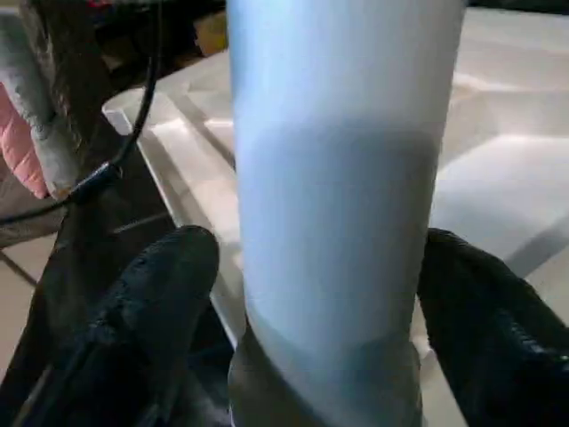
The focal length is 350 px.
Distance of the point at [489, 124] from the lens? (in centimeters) About 26.3 cm.
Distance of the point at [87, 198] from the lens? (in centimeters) About 32.0 cm.
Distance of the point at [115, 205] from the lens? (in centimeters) About 30.9 cm.
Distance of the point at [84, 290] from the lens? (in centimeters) About 24.1 cm.
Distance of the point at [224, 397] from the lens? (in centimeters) About 17.1 cm.
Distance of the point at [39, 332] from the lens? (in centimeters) About 21.7 cm.
